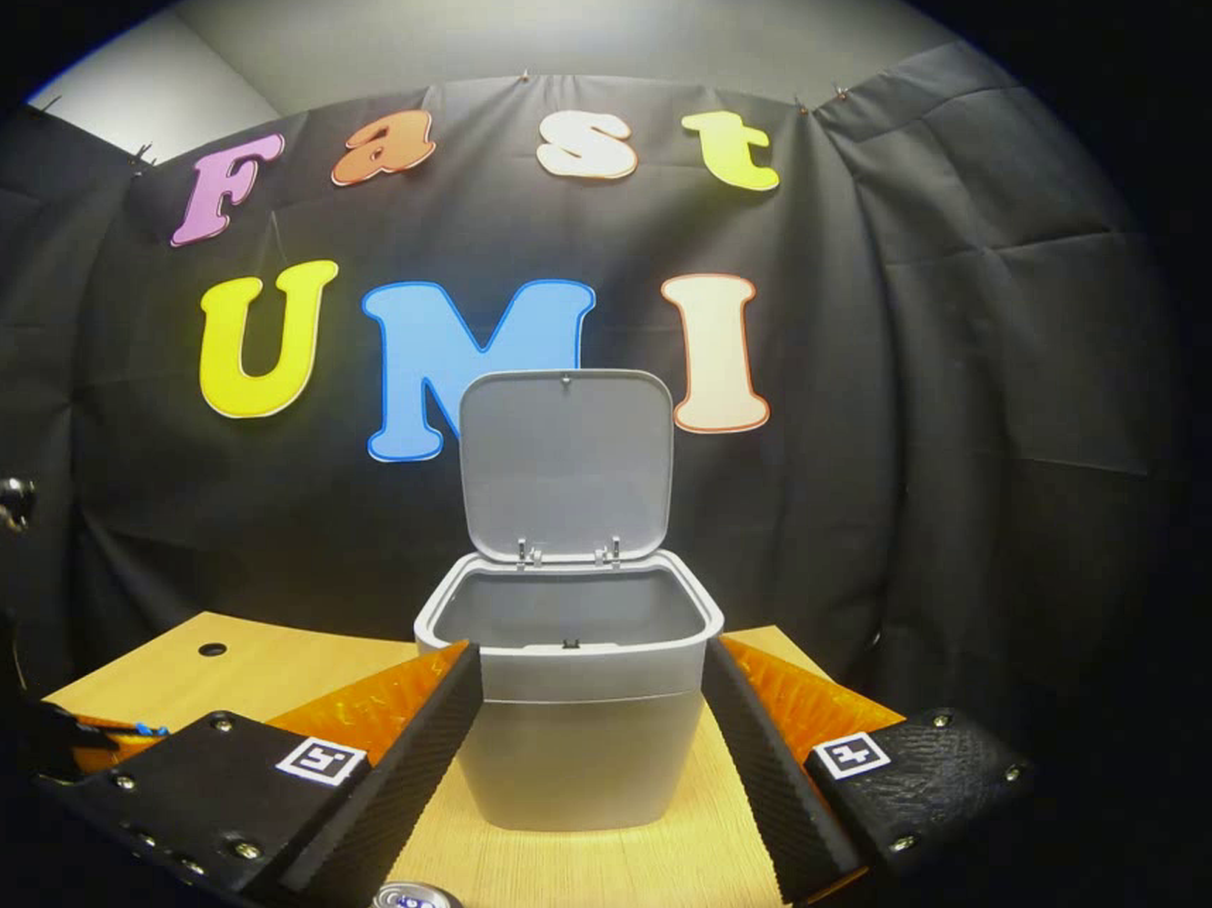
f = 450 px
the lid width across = 7.7 inches
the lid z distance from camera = 15.8 inches
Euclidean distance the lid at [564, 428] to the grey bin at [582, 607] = 8.1 inches
